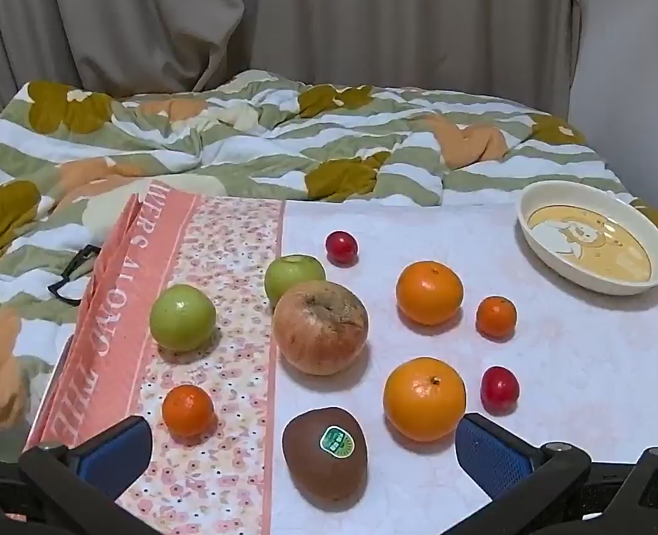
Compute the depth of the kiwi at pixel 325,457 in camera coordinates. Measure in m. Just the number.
0.27
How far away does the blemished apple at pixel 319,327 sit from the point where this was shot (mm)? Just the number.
324
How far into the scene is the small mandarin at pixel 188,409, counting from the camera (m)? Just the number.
0.30
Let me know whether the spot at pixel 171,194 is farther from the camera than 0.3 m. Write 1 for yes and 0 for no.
1
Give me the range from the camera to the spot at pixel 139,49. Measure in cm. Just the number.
129
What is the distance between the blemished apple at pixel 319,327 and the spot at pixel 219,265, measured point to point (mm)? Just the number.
181
